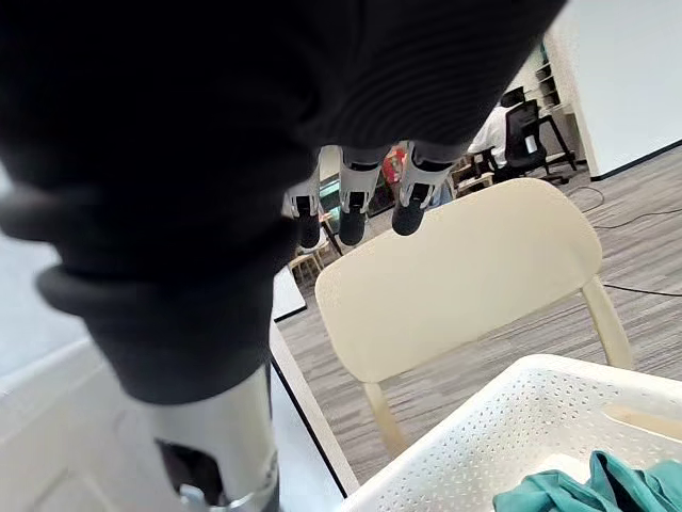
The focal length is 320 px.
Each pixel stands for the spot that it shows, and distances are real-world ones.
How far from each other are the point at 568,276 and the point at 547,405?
0.673ft

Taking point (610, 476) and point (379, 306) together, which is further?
point (379, 306)

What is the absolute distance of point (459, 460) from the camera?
1.103 ft

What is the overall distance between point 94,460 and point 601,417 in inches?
19.62

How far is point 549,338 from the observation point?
120.7 centimetres

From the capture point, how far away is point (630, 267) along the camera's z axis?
4.459 feet

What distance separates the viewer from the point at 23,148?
0.04 meters

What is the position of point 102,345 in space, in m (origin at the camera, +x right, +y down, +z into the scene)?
(-0.048, 0.016, 0.067)

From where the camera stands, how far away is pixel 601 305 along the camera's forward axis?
0.48m

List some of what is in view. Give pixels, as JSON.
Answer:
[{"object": "seated person", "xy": [501, 132]}]

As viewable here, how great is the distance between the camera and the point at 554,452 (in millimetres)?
375

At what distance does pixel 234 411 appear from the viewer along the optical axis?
9.2cm

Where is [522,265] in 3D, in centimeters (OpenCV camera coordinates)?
(28.7, -0.5, 48.4)

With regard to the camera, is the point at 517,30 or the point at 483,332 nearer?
the point at 517,30

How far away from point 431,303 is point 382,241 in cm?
12.4

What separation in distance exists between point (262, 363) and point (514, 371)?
0.39 m

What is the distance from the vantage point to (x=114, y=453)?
274 millimetres
